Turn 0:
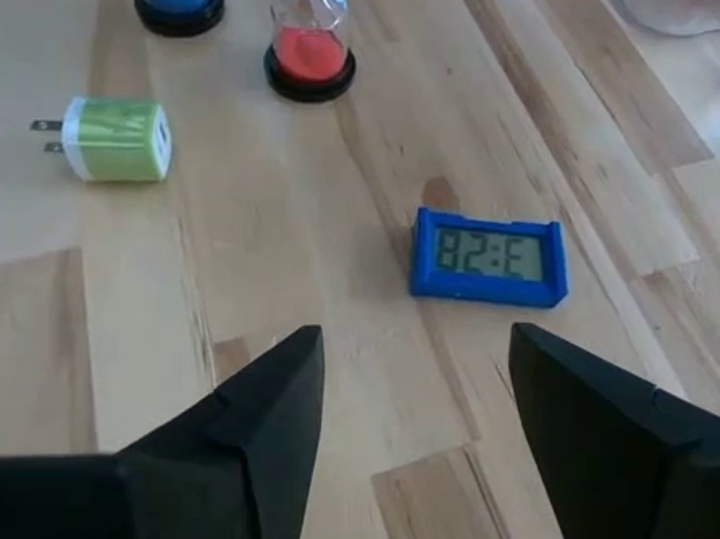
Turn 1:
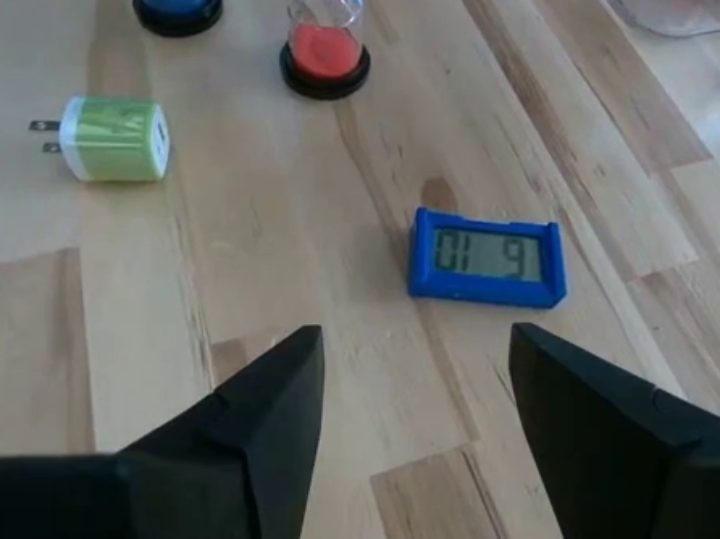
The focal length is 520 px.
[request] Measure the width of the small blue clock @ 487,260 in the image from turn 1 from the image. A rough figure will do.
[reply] about 3 centimeters
